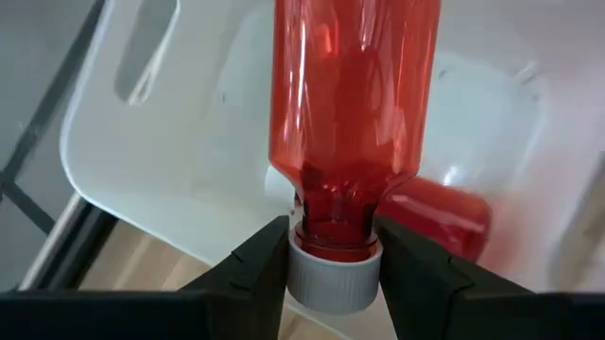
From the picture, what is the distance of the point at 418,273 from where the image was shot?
0.233ft

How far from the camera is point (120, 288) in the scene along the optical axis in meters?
0.219

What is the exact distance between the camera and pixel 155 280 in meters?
0.207

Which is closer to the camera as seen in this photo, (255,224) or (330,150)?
(330,150)

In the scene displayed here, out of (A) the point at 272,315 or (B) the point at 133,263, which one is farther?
(B) the point at 133,263

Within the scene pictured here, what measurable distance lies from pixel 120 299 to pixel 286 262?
0.059 meters

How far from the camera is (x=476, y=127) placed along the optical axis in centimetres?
16.4

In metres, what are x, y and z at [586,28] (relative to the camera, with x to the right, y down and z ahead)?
(0.142, -0.073, 0.154)

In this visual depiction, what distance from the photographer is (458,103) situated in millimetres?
165

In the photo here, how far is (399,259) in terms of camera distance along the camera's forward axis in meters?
0.081

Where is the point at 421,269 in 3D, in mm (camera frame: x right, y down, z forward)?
(26, 22, 69)

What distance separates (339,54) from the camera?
0.076 metres

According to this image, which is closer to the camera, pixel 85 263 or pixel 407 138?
pixel 407 138

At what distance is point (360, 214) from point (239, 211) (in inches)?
4.85

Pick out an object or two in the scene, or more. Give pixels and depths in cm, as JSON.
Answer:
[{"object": "red bottle", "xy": [352, 123], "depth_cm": 8.0}]

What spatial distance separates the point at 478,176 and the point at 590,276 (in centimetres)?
7.4

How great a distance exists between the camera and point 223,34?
18.7cm

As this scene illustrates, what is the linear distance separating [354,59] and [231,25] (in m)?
0.139
